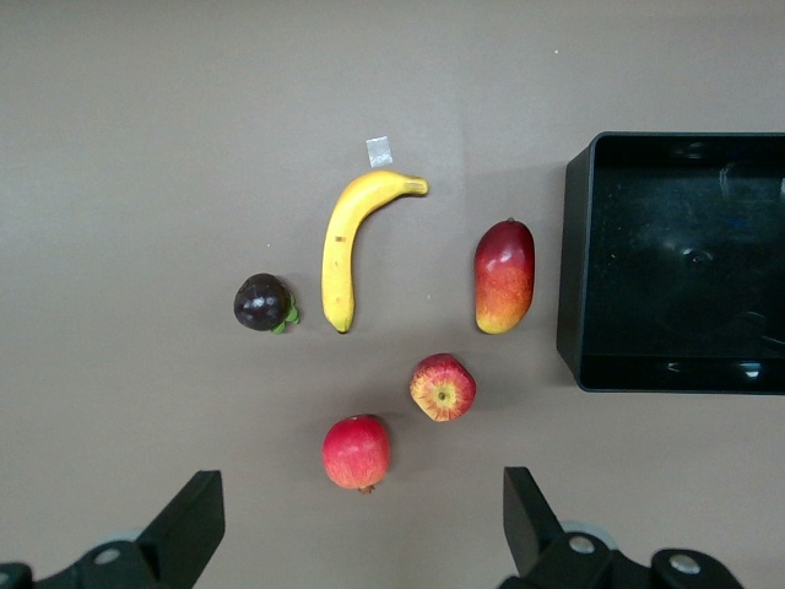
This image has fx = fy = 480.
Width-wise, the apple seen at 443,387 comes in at 7.0 cm.
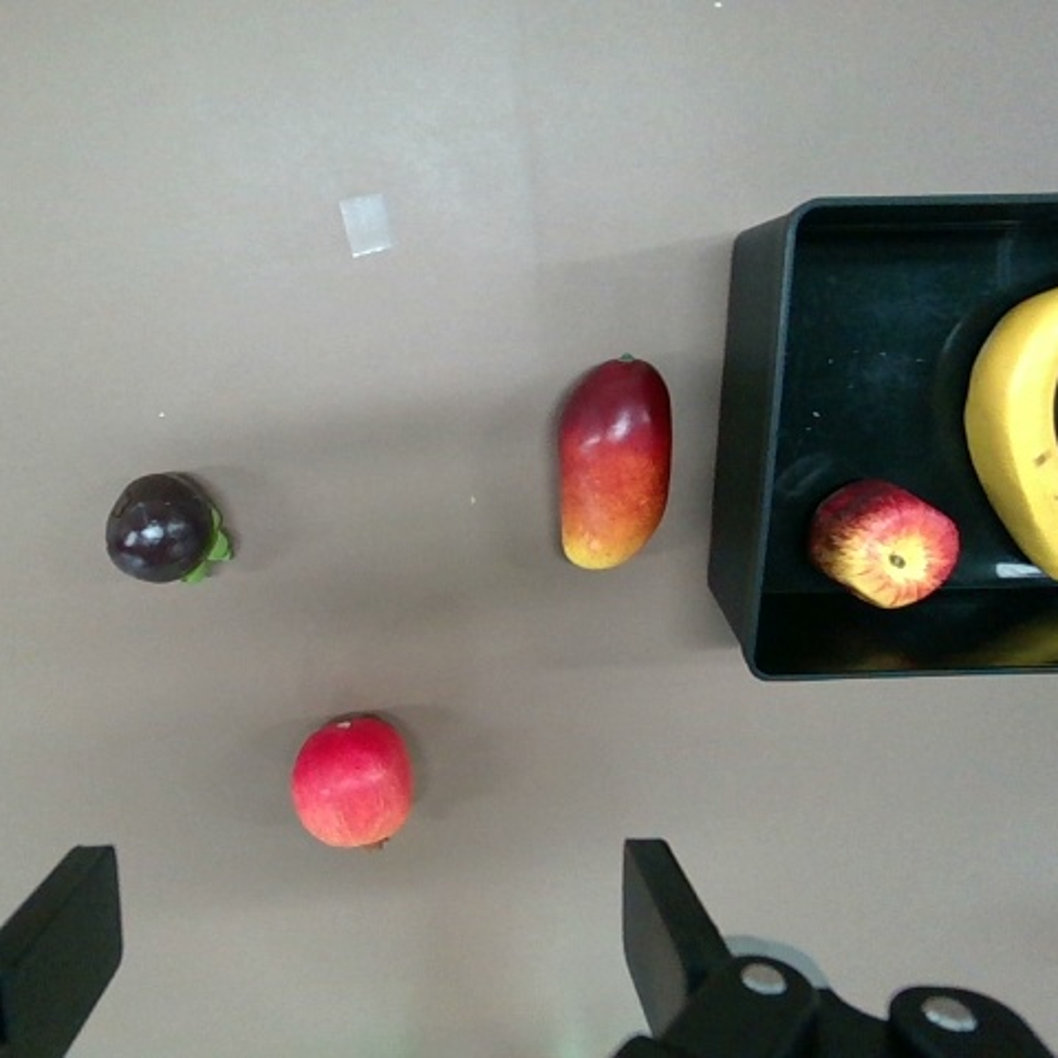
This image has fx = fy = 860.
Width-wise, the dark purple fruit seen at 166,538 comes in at 6.1 cm.
